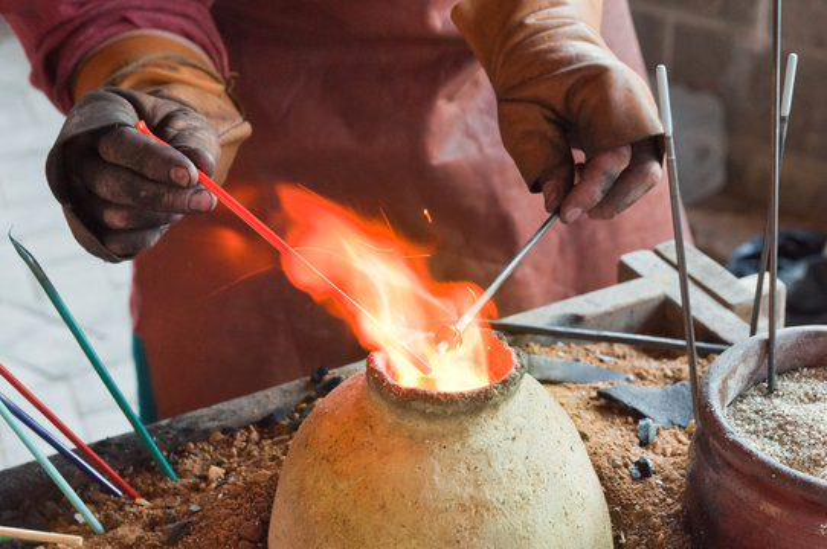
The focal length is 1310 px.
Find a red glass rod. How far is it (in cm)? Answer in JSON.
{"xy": [290, 252], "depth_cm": 83.8}
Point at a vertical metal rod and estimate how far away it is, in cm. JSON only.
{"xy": [679, 229], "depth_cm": 91.7}
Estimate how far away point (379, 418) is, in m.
0.866
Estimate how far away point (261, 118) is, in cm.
137.1
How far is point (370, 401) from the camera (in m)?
0.880
